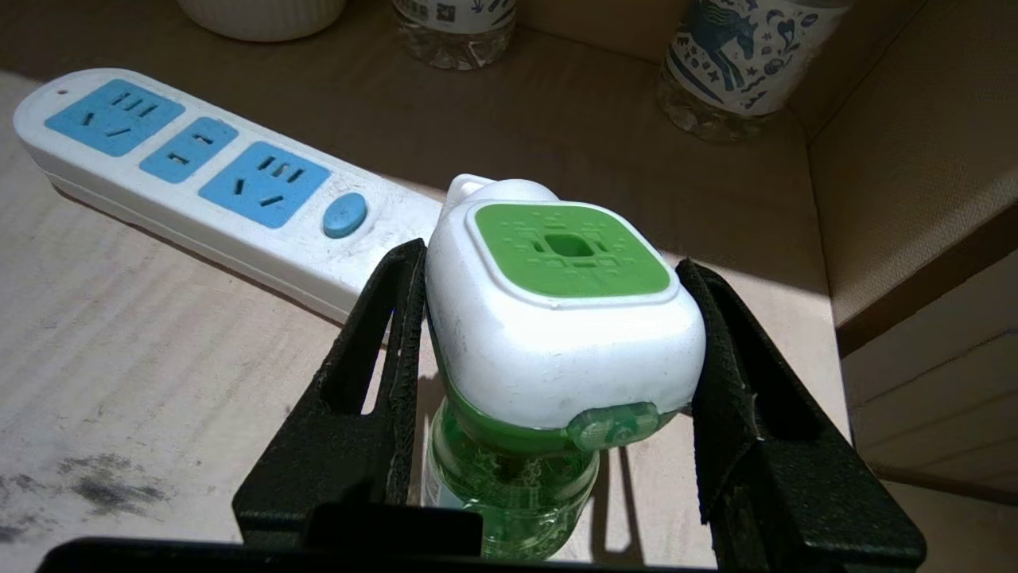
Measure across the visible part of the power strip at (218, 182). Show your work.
Real size ≈ 5.7 cm
Opposite edges: (190, 249), (246, 120)
Apparent size = sqrt((246 - 190)^2 + (249 - 120)^2) = 141 px
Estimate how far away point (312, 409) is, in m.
0.079
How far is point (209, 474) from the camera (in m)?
0.162
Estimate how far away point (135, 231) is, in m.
0.205
